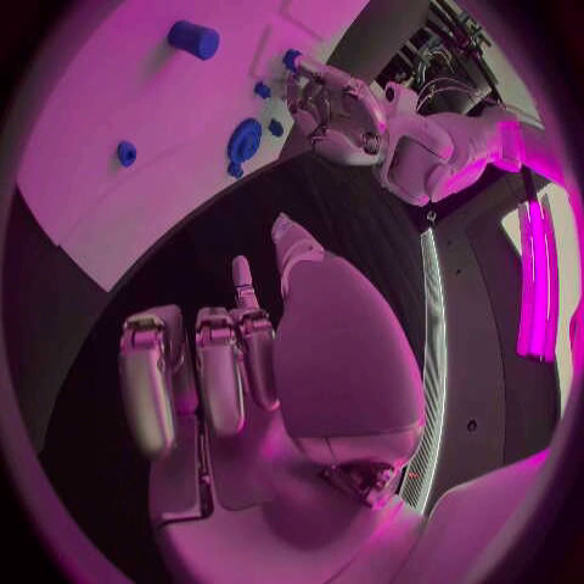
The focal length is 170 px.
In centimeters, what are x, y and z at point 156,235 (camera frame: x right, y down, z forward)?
(-17.8, -6.2, 17.5)

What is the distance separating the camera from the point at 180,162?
0.443ft

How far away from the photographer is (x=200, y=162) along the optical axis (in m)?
0.162

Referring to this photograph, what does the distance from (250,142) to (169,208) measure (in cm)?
13.1

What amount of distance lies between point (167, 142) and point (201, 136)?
44 mm

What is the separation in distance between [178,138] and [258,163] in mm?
208

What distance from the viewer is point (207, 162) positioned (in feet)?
0.569

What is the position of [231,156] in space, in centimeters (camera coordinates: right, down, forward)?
(-7.9, -15.4, 19.4)

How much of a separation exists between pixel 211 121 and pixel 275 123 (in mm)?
130

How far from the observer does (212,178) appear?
0.680 ft

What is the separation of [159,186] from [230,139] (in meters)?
0.105

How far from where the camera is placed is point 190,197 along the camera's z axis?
194 mm

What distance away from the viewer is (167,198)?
6.03 inches

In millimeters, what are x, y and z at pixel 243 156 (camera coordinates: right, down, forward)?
(-63, -158, 203)

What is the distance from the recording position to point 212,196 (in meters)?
0.243

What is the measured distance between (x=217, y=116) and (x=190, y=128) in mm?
35

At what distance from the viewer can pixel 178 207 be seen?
183 millimetres

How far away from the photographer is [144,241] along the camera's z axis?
159 mm
